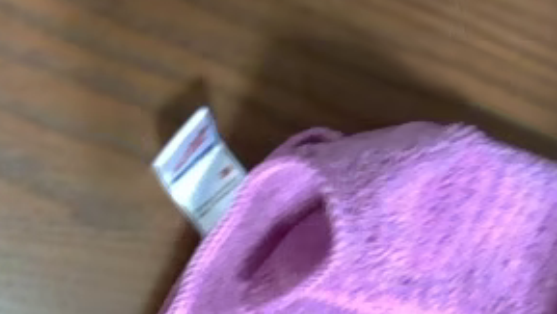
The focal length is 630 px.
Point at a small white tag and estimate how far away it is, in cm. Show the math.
Pixel: (199, 172)
Edge pixels: (174, 199), (227, 146)
Apparent size = sqrt((227 - 174)^2 + (199 - 146)^2) = 75 px
Physical size ≈ 2.2 cm
Depth = focal length * physical size / apparent size = 630 * 2.2 / 75 = 18.5 cm
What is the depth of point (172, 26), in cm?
17.9
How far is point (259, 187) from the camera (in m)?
0.176
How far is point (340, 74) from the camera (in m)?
0.197
